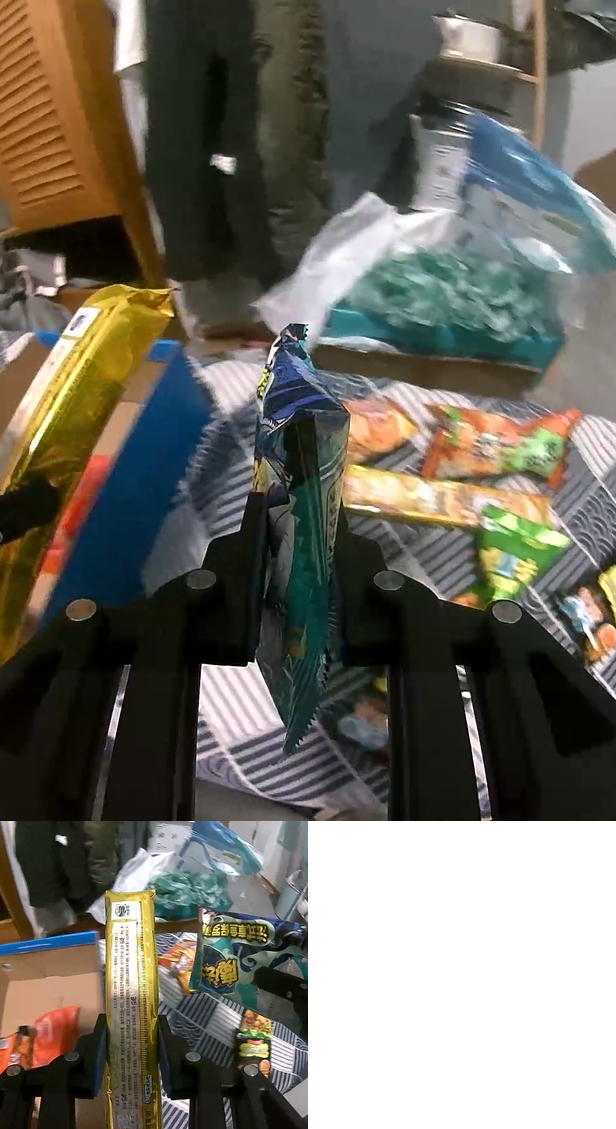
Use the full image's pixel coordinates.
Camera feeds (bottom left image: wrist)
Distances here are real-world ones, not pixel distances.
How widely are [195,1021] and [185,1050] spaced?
0.276m

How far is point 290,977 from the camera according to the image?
125 millimetres

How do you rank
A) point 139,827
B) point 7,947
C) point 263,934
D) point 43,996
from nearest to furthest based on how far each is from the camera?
1. point 263,934
2. point 7,947
3. point 43,996
4. point 139,827

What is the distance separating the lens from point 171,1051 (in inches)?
3.39

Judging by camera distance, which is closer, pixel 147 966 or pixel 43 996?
pixel 147 966

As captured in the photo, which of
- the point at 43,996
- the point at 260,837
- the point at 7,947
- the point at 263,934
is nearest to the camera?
the point at 263,934

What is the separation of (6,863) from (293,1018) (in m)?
0.844

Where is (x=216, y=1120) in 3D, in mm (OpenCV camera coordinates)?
(21, 46, 47)

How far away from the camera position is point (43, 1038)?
10.28 inches

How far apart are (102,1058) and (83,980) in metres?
0.296

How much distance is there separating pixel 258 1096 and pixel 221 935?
0.148m

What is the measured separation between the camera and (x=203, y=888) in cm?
49.4

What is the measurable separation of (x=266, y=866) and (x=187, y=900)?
62.52 inches

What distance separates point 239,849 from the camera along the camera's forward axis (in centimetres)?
38.9

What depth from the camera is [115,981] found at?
11.2cm

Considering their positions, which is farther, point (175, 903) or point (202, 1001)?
point (175, 903)

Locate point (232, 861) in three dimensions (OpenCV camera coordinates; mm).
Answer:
(230, -309, 446)

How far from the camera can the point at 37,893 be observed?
0.454 metres

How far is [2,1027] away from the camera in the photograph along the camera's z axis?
0.279 meters

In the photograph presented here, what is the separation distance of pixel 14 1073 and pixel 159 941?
38.0cm

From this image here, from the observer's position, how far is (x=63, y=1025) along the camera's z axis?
10.79 inches

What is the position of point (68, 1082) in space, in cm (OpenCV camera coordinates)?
(-3.2, 4.2, 6.2)

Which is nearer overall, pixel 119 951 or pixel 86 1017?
pixel 119 951
